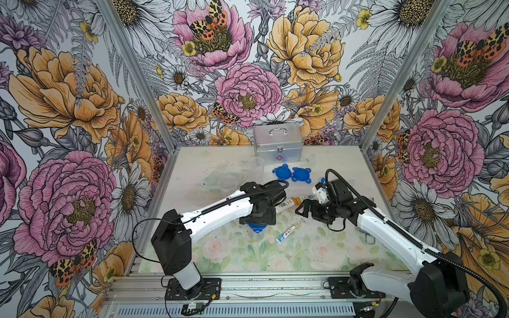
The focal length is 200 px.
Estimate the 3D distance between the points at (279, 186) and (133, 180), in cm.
67.8
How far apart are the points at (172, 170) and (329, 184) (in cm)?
85.1
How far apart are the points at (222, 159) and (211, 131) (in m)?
0.179
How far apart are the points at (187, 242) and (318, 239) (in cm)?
63.0
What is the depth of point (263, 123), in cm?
114.7
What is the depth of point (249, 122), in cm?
114.4
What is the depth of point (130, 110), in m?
0.875
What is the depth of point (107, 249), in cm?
74.4
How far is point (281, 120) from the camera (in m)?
1.128
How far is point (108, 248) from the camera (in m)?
0.747
